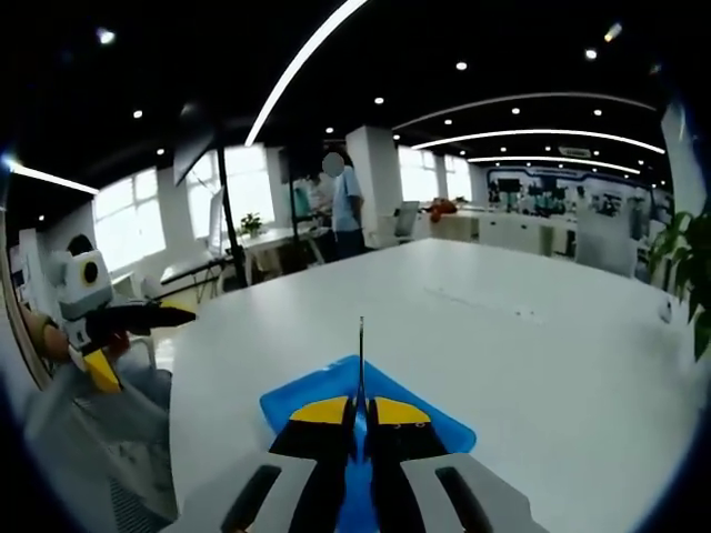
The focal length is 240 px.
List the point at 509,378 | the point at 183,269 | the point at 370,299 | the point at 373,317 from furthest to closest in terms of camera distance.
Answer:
the point at 183,269 → the point at 370,299 → the point at 373,317 → the point at 509,378

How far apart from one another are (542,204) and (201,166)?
677.6cm

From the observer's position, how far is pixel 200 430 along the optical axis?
199 mm

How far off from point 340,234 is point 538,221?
7.015 feet

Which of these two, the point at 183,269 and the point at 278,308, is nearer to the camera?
the point at 278,308

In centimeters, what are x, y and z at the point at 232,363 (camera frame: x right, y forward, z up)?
(-21.1, 33.6, -13.5)

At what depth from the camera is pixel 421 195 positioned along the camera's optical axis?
528.3 cm

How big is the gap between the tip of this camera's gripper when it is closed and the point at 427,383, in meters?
0.18

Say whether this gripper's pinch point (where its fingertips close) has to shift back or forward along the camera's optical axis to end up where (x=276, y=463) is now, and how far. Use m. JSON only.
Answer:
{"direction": "back", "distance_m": 0.077}

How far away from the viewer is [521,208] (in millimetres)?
4134

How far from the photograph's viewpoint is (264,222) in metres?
4.04

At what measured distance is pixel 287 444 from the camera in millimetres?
60

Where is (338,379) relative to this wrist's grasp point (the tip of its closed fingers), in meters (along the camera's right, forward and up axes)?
(-0.028, 0.125, -0.047)

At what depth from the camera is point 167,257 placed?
10.193 ft

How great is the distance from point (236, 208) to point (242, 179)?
557 mm

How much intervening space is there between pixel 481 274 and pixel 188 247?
4.38 meters

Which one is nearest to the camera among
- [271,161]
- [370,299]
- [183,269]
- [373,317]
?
[373,317]

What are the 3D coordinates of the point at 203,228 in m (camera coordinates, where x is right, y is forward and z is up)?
(-2.760, 3.435, 0.983)

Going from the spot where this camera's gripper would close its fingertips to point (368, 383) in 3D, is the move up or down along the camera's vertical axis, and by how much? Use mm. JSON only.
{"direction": "down", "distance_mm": 50}

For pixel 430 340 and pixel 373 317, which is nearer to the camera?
pixel 430 340

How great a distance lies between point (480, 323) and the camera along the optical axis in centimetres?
37.9

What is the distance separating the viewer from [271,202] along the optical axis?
404.2 centimetres

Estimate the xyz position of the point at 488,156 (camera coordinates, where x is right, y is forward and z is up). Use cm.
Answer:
(344.0, 487.6, 339.4)

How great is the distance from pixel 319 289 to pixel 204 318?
1.075 feet

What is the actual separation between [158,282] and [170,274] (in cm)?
380.1

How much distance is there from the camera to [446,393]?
0.813 ft

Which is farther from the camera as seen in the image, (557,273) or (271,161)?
(271,161)
